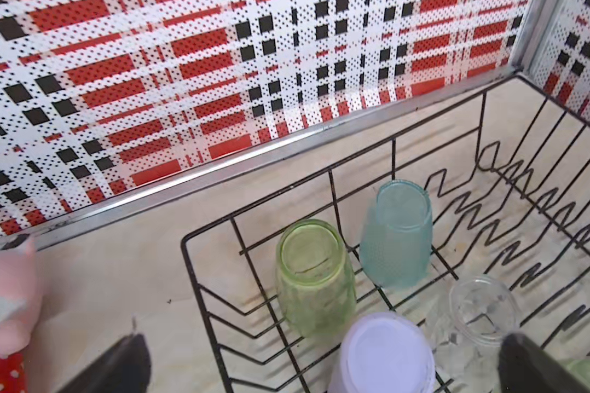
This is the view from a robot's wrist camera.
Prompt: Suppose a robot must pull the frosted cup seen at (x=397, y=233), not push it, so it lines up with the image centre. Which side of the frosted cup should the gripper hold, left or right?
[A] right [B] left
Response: B

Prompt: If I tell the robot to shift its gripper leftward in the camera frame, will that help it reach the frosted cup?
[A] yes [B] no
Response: B

